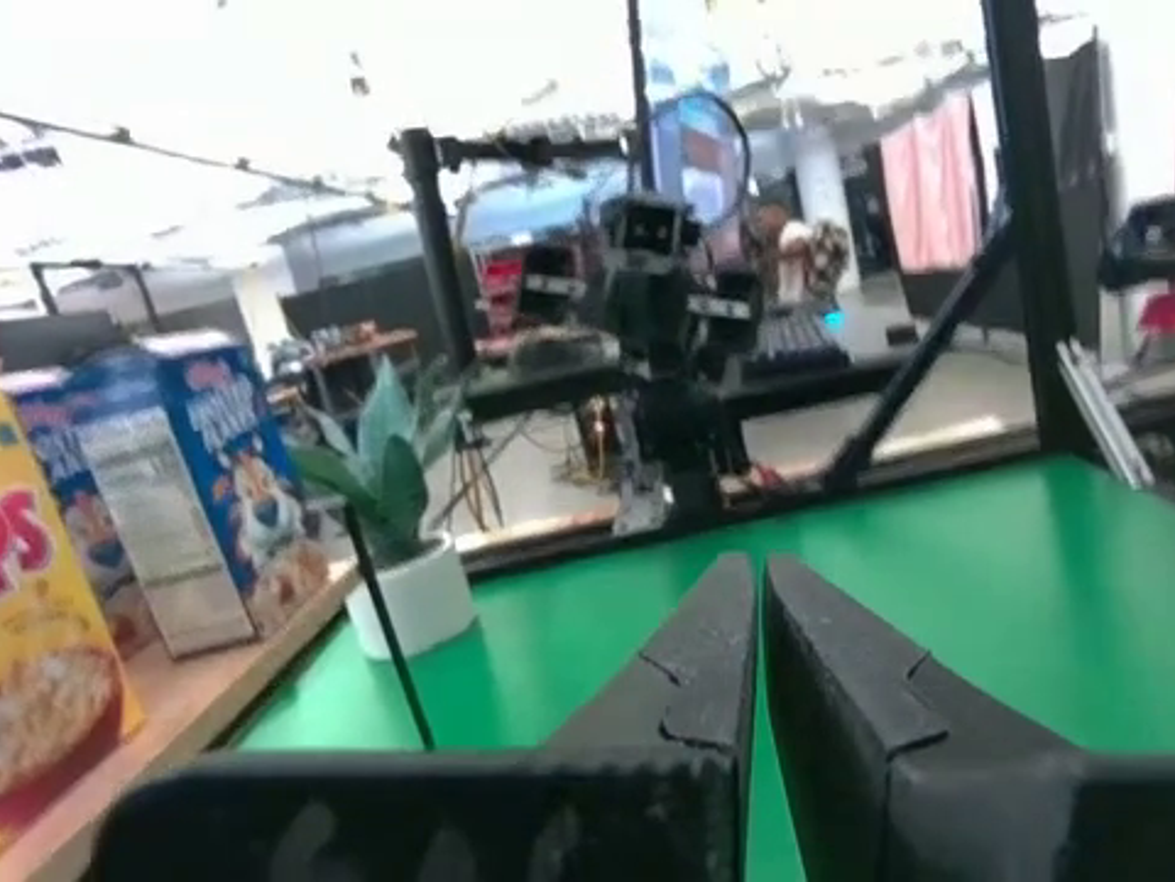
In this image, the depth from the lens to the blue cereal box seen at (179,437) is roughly 30.2 centimeters.
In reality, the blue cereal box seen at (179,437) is 7.5 centimeters wide.
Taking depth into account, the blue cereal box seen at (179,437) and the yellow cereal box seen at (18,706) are 11.0 centimeters apart.
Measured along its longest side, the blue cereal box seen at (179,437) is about 12.2 centimeters.
